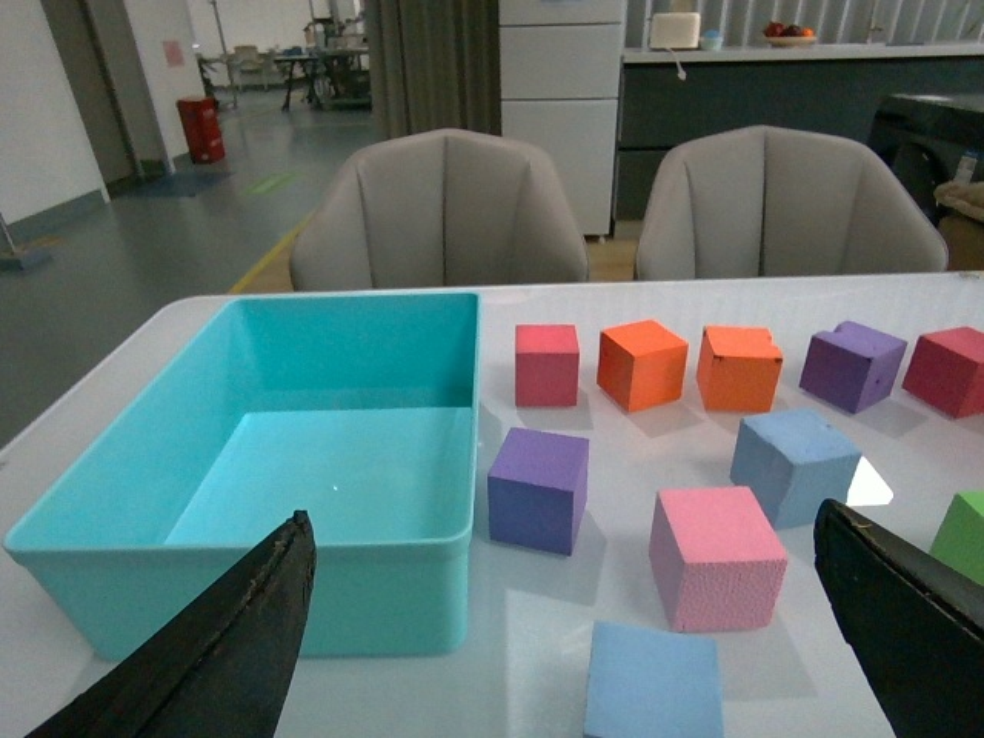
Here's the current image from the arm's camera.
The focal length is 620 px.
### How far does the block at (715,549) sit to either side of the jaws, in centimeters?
11.8 centimeters to the right.

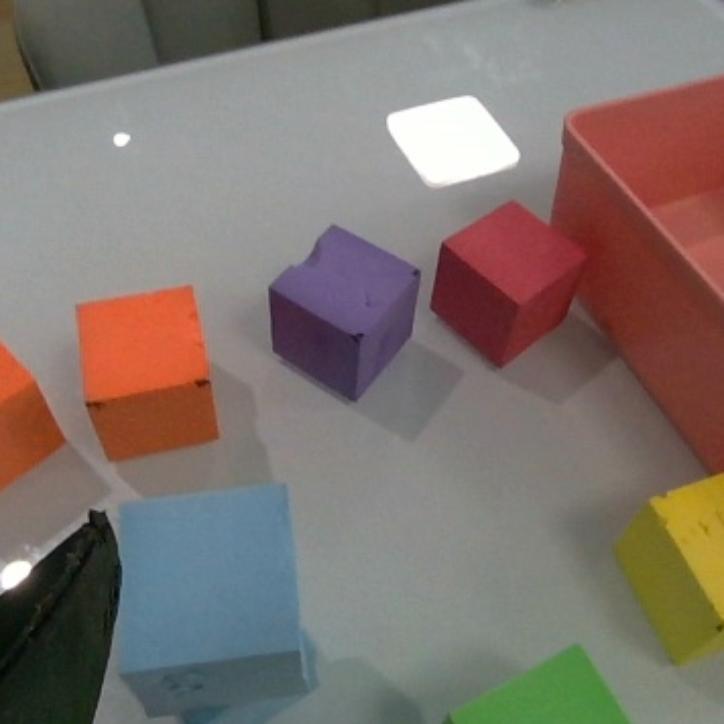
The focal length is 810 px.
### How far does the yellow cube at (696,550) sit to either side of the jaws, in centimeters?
13.8 centimeters to the right.

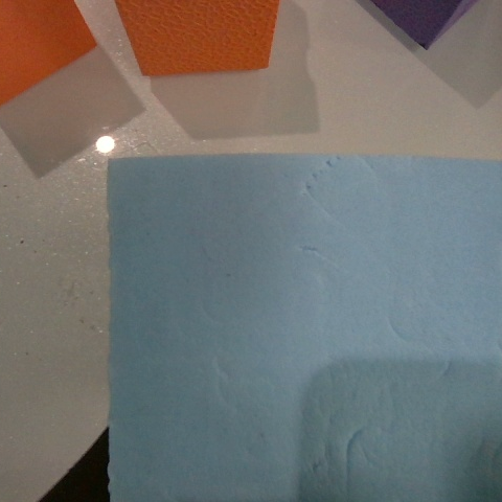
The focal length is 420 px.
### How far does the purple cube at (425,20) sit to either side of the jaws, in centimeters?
8.0 centimeters to the right.

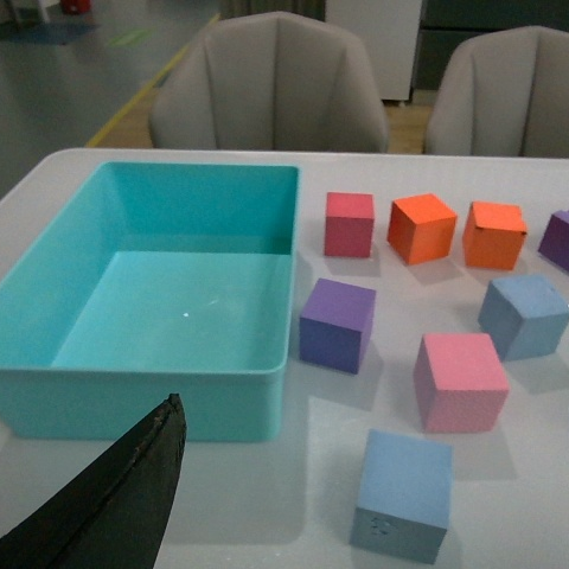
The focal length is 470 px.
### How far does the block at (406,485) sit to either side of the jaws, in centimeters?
4.6 centimeters to the right.

